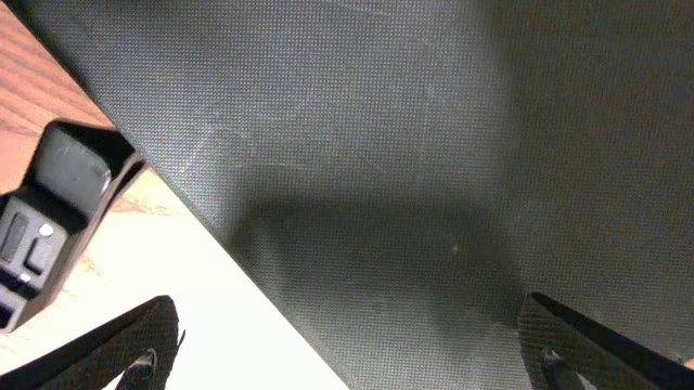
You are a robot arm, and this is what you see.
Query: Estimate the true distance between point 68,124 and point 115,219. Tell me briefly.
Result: Around 11.1 cm.
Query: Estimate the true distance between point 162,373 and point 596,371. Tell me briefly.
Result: Around 9.8 cm.
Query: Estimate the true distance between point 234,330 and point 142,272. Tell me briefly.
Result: Around 6.1 cm.
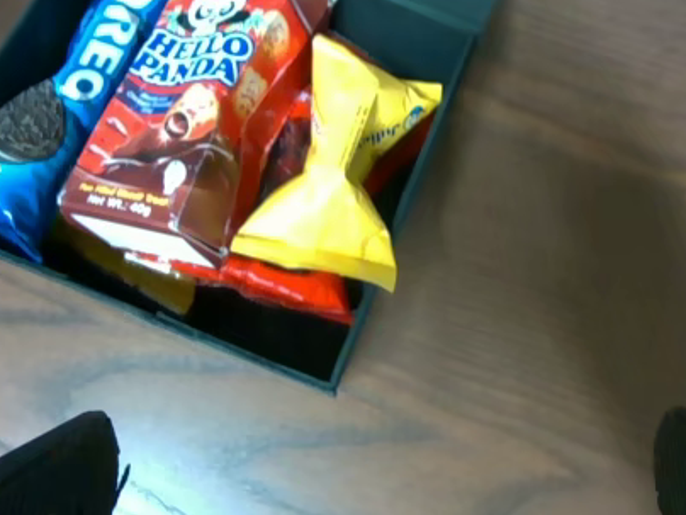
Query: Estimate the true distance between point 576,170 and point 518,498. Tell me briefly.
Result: Around 19.2 cm.
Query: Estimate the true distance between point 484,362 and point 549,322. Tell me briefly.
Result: Around 4.5 cm.
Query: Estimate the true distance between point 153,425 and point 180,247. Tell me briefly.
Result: Around 12.2 cm.
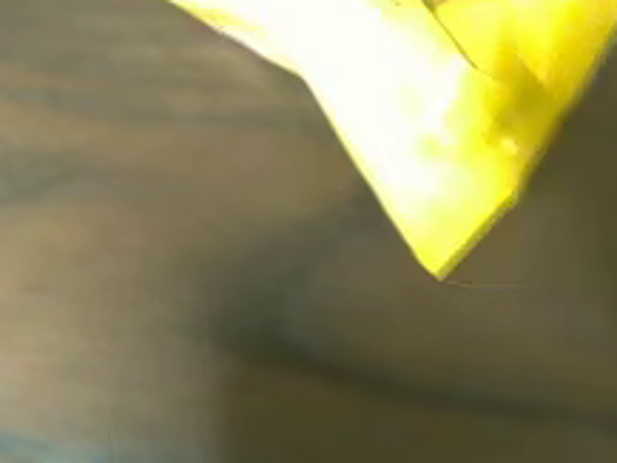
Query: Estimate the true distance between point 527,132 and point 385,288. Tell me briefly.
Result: Around 4.7 cm.
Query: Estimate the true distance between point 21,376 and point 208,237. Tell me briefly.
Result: Around 5.0 cm.
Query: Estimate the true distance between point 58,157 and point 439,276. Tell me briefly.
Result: Around 9.0 cm.
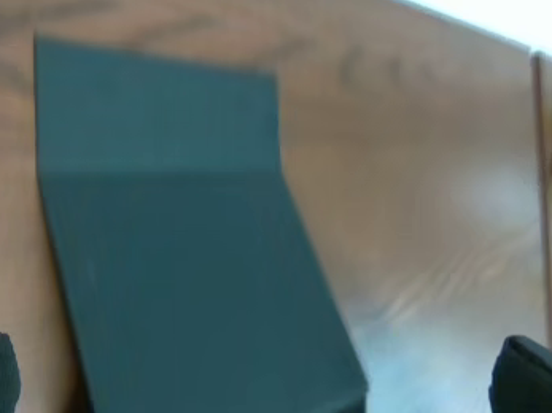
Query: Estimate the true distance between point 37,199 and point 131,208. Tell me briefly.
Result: Around 5.5 cm.
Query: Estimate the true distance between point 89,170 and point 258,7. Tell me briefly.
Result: Around 20.1 cm.
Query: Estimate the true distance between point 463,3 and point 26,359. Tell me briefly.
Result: Around 62.1 cm.
